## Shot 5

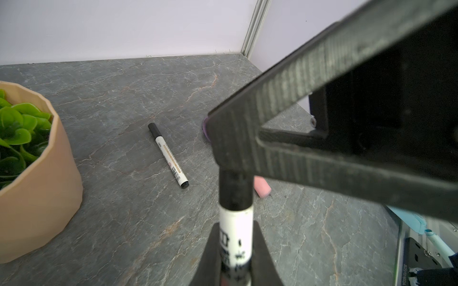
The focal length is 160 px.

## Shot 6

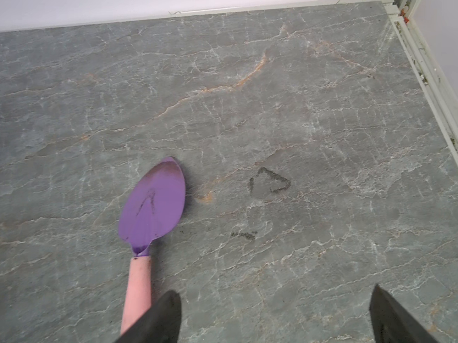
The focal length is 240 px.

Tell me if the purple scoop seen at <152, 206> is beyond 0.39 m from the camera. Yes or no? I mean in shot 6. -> no
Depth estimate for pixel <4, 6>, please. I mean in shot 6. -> 0.446 m
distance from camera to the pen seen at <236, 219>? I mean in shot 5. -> 0.056 m
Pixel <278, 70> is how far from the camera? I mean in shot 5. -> 0.044 m
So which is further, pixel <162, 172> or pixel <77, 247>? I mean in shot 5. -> pixel <162, 172>
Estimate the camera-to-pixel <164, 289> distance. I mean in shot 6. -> 0.256 m
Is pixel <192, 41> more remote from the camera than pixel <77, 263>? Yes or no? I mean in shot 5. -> yes
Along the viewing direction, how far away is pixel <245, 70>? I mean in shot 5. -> 0.597 m
